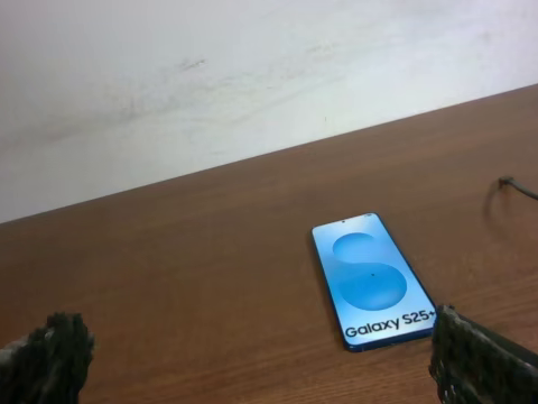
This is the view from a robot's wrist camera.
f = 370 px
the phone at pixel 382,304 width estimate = 75 millimetres
